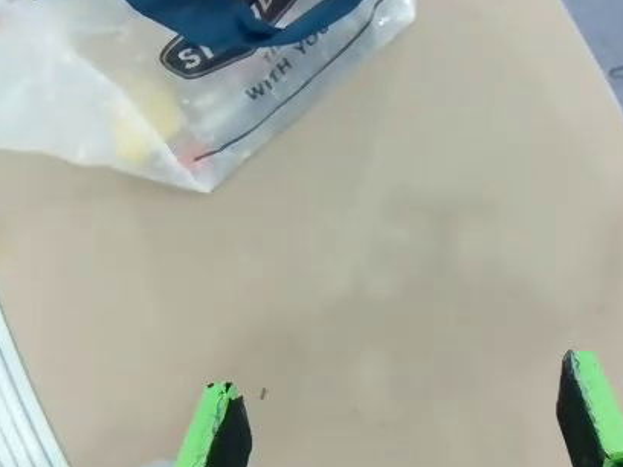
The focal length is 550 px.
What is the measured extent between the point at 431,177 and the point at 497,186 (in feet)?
0.18

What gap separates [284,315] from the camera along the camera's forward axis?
451mm

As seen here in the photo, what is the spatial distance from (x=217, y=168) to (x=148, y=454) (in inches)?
10.35

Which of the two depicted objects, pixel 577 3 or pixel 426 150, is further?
pixel 577 3

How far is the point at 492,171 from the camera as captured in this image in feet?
1.43

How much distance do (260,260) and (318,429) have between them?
5.92 inches

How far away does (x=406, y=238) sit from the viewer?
1.451ft

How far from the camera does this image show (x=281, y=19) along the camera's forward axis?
0.36m

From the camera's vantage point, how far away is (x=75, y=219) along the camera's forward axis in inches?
18.81

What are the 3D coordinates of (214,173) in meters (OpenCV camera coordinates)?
(-0.080, -0.049, 0.447)

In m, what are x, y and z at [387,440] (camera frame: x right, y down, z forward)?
(0.062, 0.173, 0.437)

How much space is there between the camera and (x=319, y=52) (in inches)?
16.40

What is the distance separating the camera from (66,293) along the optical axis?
18.75 inches

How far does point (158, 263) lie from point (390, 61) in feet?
0.86

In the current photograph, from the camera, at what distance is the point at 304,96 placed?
1.458 ft

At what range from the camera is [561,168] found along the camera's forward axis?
0.43 metres

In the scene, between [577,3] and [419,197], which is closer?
[419,197]

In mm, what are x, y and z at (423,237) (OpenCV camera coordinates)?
(91, 3, 441)

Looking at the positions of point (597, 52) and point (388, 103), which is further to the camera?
point (597, 52)

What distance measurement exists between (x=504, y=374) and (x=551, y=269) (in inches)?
3.77

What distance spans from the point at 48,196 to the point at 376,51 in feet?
1.07
